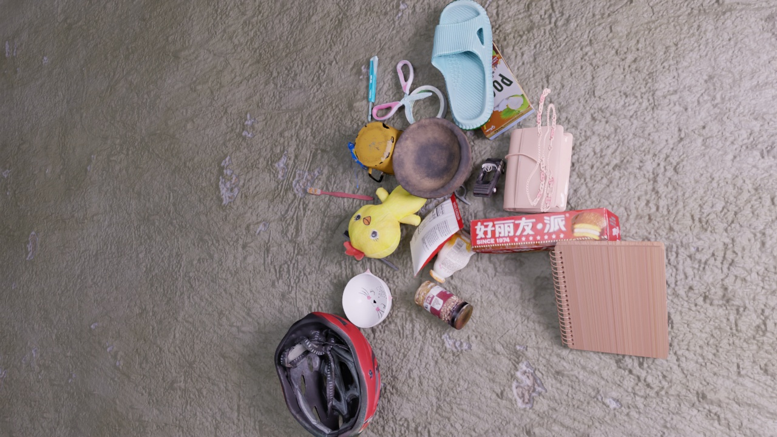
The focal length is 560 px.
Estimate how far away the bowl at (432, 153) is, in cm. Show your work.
Edges: (432, 117), (432, 198)
Physical span ≈ 16.3 cm
Apparent span = 198 - 117 = 81 px
Distance = focal length · physical span / apparent span = 560 · 16.3 / 81 = 112.7 cm
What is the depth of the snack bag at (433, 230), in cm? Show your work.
Edges: (453, 194), (414, 275)
Physical span ≈ 17.9 cm
Apparent span = √((453 - 414)² + (275 - 194)²) = 90 px
Distance = focal length · physical span / apparent span = 560 · 17.9 / 90 = 111.4 cm
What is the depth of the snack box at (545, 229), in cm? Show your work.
Edges: (470, 238), (619, 225)
Physical span ≈ 26.4 cm
Apparent span = √((619 - 470)² + (238 - 225)²) = 150 px
Distance = focal length · physical span / apparent span = 560 · 26.4 / 150 = 98.6 cm
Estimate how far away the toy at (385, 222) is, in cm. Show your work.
Edges: (408, 191), (348, 255)
Physical span ≈ 18.4 cm
Apparent span = √((408 - 348)² + (255 - 191)²) = 88 px
Distance = focal length · physical span / apparent span = 560 · 18.4 / 88 = 117.1 cm
